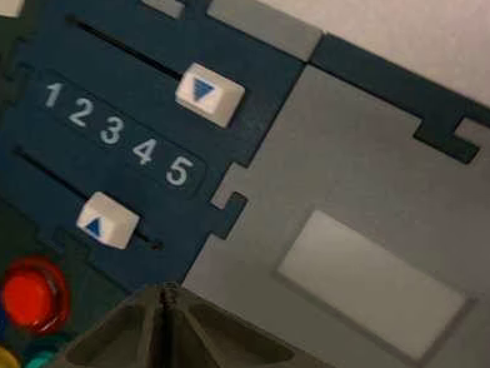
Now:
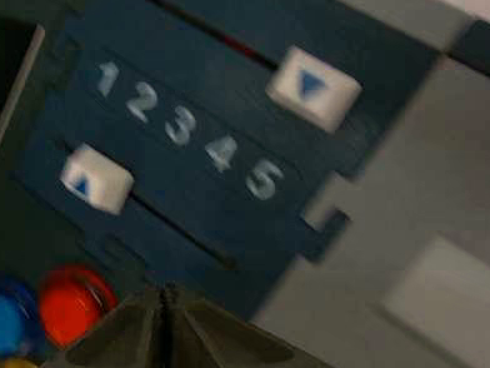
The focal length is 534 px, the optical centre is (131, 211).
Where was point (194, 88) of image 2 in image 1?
[121, 98]
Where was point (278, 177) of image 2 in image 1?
[191, 169]
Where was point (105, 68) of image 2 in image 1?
[52, 87]
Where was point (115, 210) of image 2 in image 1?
[63, 205]
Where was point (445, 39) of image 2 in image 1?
[306, 50]
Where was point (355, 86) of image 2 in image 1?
[239, 90]
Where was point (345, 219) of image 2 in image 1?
[245, 201]
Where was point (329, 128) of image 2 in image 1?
[222, 124]
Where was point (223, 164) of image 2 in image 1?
[146, 160]
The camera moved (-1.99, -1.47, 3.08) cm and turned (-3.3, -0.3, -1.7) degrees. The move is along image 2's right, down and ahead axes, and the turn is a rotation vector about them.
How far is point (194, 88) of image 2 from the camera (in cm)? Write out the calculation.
Match in image 1: (121, 98)
Lens distortion: small
Corrected for the turn = (121, 98) rotated by (3.3, 0.3, 1.7) degrees = (128, 65)
Shift in x = 128 - 194 = -66 px
Pixels from centre = 128 - 131 = -3 px
Depth = (focal length × move right - pixels from centre × move ahead) / shift = (534 × (-1.99) - (-3) × 3.08) / (-66) = (-1062.66 - (-9.24)) / (-66) = -1053.42 / (-66) = 16.0 cm
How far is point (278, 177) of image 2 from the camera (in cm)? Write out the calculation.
Match in image 1: (191, 169)
Lens distortion: small
Corrected for the turn = (191, 169) rotated by (3.3, 0.3, 1.7) degrees = (196, 140)
Shift in x = 196 - 278 = -82 px
Pixels from centre = 196 - 131 = 65 px
Depth = (focal length × move right - pixels from centre × move ahead) / shift = (534 × (-1.99) - 65 × 3.08) / (-82) = (-1062.66 - 200.2) / (-82) = -1262.86 / (-82) = 15.4 cm
